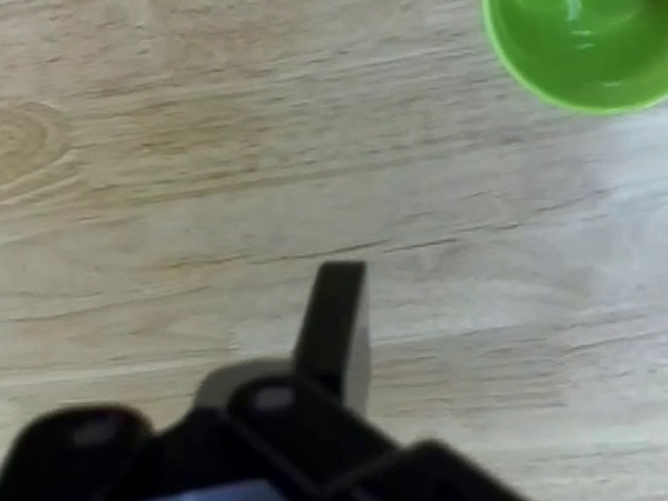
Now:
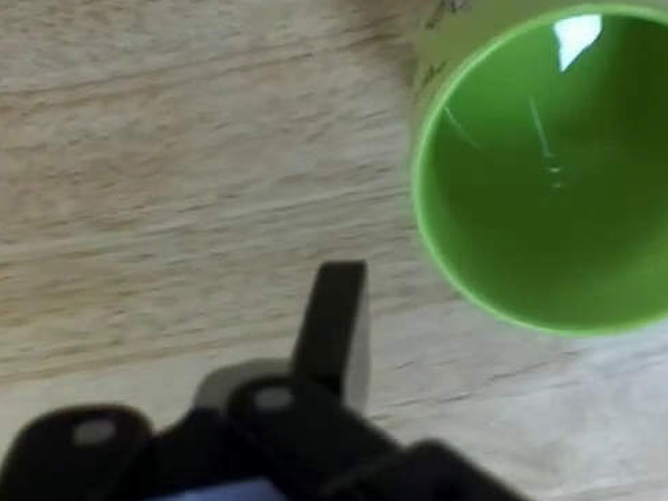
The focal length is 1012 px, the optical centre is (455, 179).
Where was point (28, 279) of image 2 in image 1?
[188, 116]
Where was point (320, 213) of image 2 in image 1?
[409, 68]
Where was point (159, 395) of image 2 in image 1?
[279, 215]
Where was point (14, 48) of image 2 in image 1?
out of view
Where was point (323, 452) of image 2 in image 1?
on the gripper
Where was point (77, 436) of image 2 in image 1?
on the gripper
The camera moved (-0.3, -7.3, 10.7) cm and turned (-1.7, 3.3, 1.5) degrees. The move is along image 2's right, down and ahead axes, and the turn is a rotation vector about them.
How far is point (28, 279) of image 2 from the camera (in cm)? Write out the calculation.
Match in image 1: (188, 116)
Lens distortion: small
Corrected for the turn = (188, 116) rotated by (1.7, -3.3, -1.5) degrees = (122, 92)
Disparity in y = 92 − 279 = -187 px
Pixels from centre = 92 − 179 = -87 px
Depth = (focal length × move down − pixels from centre × move ahead) / disparity = (1012 × (-7.3) − (-87) × 10.7) / (-187) = (-7387.6 − (-930.9)) / (-187) = -6456.7 / (-187) = 34.5 cm
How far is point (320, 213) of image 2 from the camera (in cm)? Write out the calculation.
Match in image 1: (409, 68)
Lens distortion: small
Corrected for the turn = (409, 68) rotated by (1.7, -3.3, -1.5) degrees = (347, 39)
Disparity in y = 39 − 213 = -174 px
Pixels from centre = 39 − 179 = -140 px
Depth = (focal length × move down − pixels from centre × move ahead) / disparity = (1012 × (-7.3) − (-140) × 10.7) / (-174) = (-7387.6 − (-1498)) / (-174) = -5889.6 / (-174) = 33.8 cm
